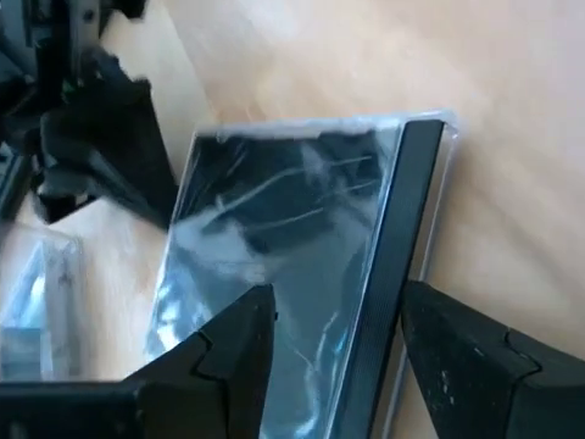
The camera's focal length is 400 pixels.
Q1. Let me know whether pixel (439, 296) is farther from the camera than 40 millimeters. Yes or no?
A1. yes

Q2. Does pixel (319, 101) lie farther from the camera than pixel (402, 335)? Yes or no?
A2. yes

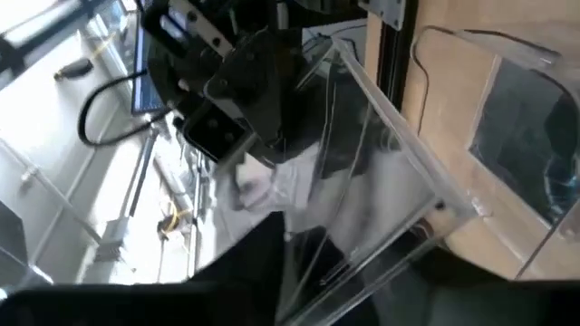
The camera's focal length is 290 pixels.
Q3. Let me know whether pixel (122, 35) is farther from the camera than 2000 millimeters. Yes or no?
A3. yes

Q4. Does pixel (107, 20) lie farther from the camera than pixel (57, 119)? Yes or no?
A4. yes

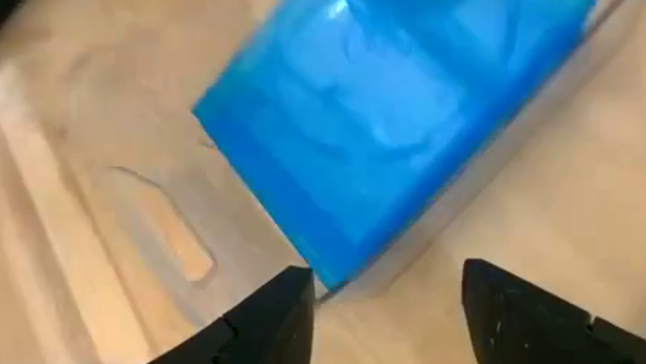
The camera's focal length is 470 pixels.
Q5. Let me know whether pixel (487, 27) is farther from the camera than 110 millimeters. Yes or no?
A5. yes

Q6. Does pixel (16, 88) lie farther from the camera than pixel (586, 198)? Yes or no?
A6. yes

